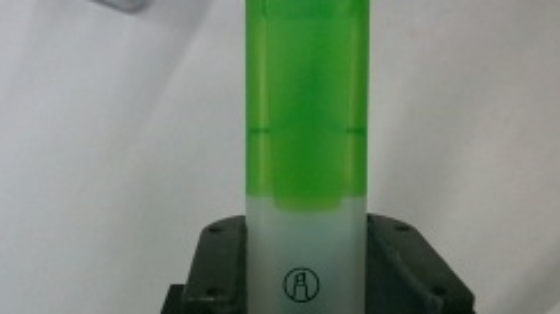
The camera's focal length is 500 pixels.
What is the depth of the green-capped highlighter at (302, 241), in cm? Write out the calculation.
True size ≈ 1.9 cm
Edges: (249, 241), (363, 241)
Size in pixels = 363 - 249 = 114 px
Depth = focal length * true size / size in pixels = 500 * 1.9 / 114 = 8.3 cm
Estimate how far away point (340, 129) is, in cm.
7.8
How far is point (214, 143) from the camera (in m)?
0.19
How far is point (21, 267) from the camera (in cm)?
19.2
